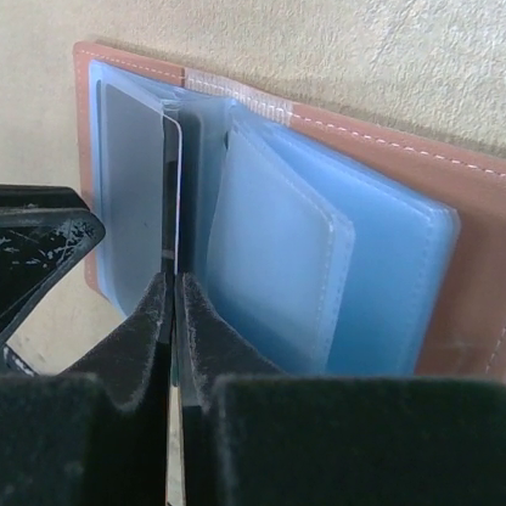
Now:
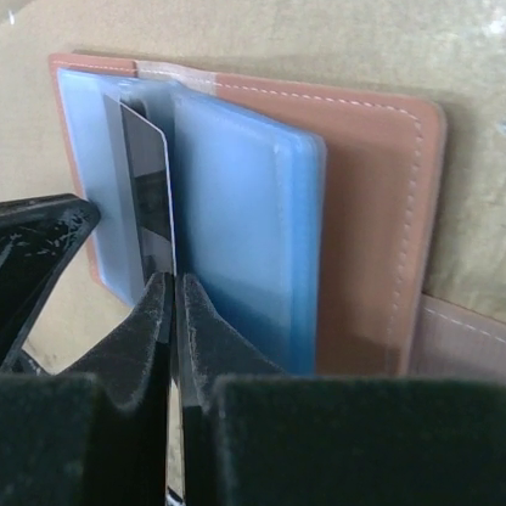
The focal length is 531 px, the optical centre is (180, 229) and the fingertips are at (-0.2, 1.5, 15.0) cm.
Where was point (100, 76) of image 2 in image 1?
[139, 77]
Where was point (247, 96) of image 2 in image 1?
[332, 134]
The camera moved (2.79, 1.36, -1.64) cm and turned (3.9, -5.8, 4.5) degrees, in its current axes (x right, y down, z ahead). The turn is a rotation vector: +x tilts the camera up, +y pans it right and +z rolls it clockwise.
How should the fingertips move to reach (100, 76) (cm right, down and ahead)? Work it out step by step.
Same point in image 1: (139, 77)
Lens distortion: small
With the camera's turn undone = (139, 77) rotated by (-3.9, 5.8, -4.5) degrees = (183, 117)
Parallax in x = 183 - 100 = 83 px
Pixels from centre = 183 - 180 = 3 px
Depth = (focal length * move right - pixels from centre * move ahead) / parallax = (531 * 2.79 - 3 * (-1.64)) / 83 = (1481.49 - (-4.92)) / 83 = 1486.41 / 83 = 17.9 cm
Right of the camera = (x - centre x) * depth / focal length = (100 - 180) * 17.9 / 531 = -2.7 cm
Down from the camera = (y - centre y) * depth / focal length = (76 - 229) * 17.9 / 531 = -5.2 cm
Offset = (right, down, depth) - fingertips = (-2.7, -5.2, 17.9) - (-0.2, 1.5, 15.0) = (-2.5, -6.7, 2.9) cm
Would the fingertips close on that exact spot? no
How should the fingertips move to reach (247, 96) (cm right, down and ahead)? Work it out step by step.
Same point in image 1: (332, 134)
Lens distortion: small
With the camera's turn undone = (332, 134) rotated by (-3.9, 5.8, -4.5) degrees = (383, 154)
Parallax in x = 383 - 247 = 136 px
Pixels from centre = 383 - 180 = 203 px
Depth = (focal length * move right - pixels from centre * move ahead) / parallax = (531 * 2.79 - 203 * (-1.64)) / 136 = (1481.49 - (-332.92)) / 136 = 1814.41 / 136 = 13.3 cm
Right of the camera = (x - centre x) * depth / focal length = (247 - 180) * 13.3 / 531 = 1.7 cm
Down from the camera = (y - centre y) * depth / focal length = (96 - 229) * 13.3 / 531 = -3.3 cm
Offset = (right, down, depth) - fingertips = (1.7, -3.3, 13.3) - (-0.2, 1.5, 15.0) = (1.9, -4.8, -1.7) cm
Would the fingertips close on that exact spot? no
